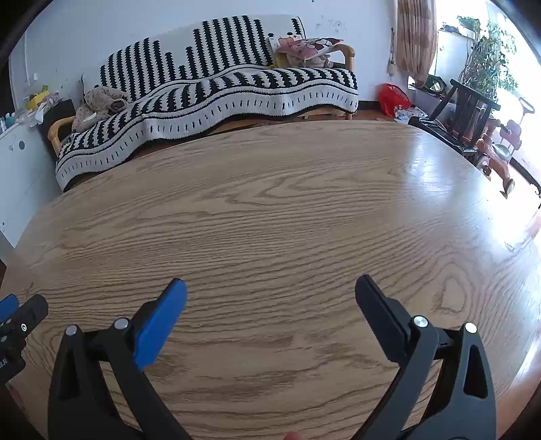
What distance separates the spot at pixel (206, 219) from the camera? No need to be exact.
9 in
How much larger is the depth of the spot at pixel (248, 236) than that of the spot at pixel (175, 337)? No need to be exact.
3 in
In terms of depth, which comes first from the camera: the spot at pixel (358, 232) or the spot at pixel (233, 329)?
the spot at pixel (233, 329)
Please determine whether the spot at pixel (400, 160) is closer to the camera than the spot at pixel (393, 239). Return a boolean.
false
